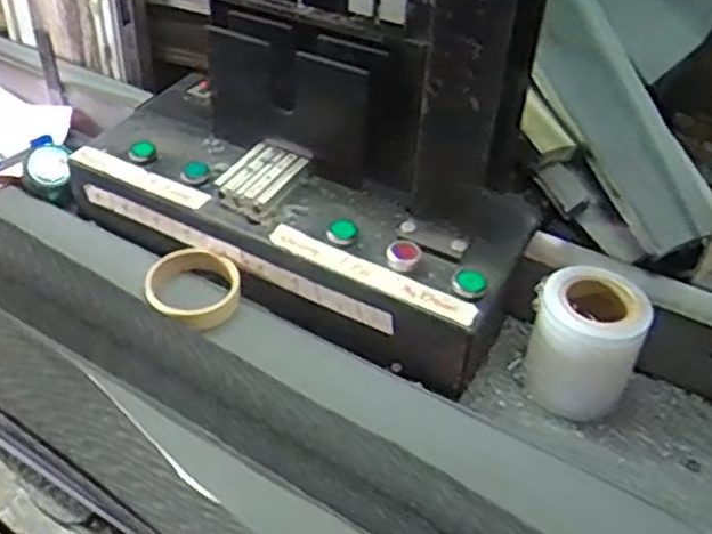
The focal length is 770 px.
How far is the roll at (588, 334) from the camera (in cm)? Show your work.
Edge pixels: (610, 270), (552, 413)
Actual size ≈ 12.7 cm
Apparent size = √((610 − 552)² + (413 − 270)²) = 154 px
Distance = focal length × actual size ÷ apparent size = 770 × 12.7 ÷ 154 = 63.5 cm
